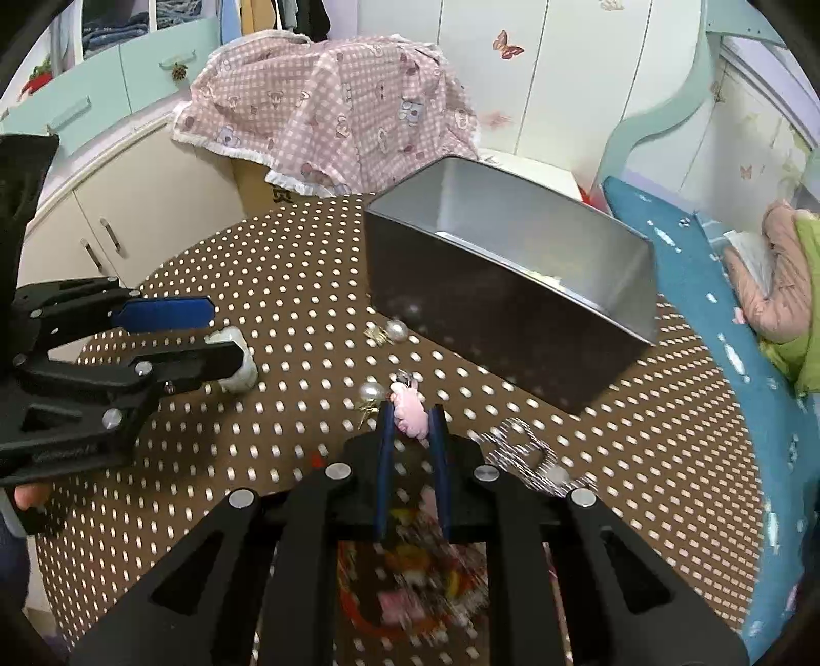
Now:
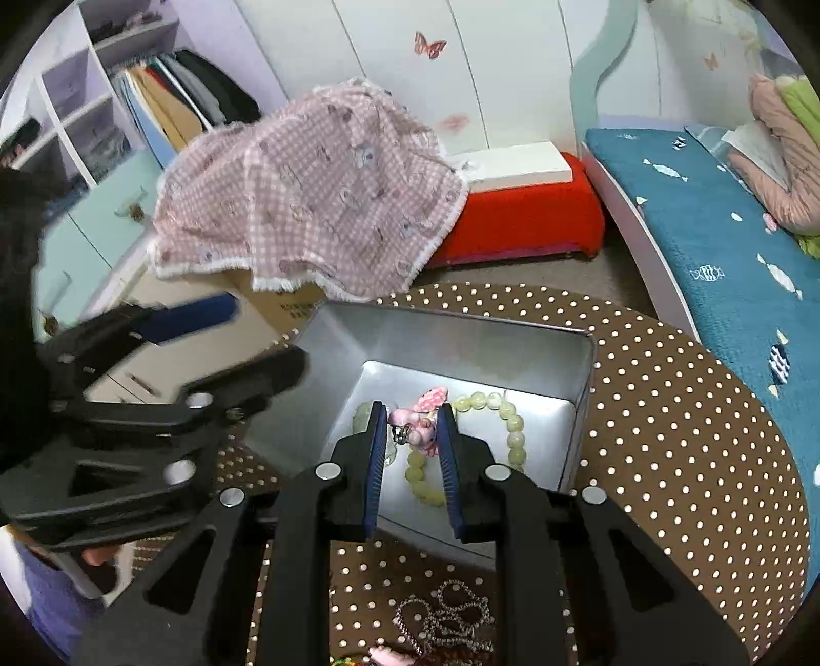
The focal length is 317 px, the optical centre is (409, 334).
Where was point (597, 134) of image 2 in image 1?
[615, 183]
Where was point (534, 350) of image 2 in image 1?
[603, 247]
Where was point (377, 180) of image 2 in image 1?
[410, 136]
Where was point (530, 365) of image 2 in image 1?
[591, 261]
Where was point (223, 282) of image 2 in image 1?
[226, 168]
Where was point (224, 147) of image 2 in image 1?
[285, 49]
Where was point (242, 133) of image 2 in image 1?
[306, 45]
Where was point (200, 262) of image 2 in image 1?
[216, 141]
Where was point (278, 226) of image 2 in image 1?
[317, 132]
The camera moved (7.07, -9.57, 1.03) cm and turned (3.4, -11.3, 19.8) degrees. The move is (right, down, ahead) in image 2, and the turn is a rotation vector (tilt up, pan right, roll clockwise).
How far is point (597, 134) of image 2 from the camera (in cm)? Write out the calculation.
In image 1: (615, 183)
Lens distortion: too large to triangulate
Estimated depth: about 86.9 cm
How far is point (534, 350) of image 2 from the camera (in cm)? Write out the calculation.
In image 1: (603, 247)
Lens distortion: too large to triangulate
Estimated depth: about 13.5 cm
